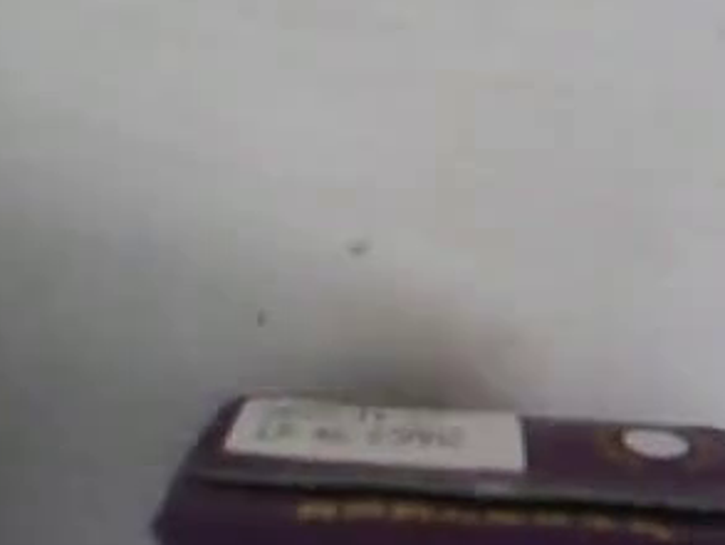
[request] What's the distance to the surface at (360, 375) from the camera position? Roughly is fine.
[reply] ~12 centimeters
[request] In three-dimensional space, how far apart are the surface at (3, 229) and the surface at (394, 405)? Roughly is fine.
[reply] ~4 centimeters
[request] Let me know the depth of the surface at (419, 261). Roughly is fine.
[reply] ~12 centimeters
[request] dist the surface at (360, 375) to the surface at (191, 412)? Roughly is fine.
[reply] ~2 centimeters
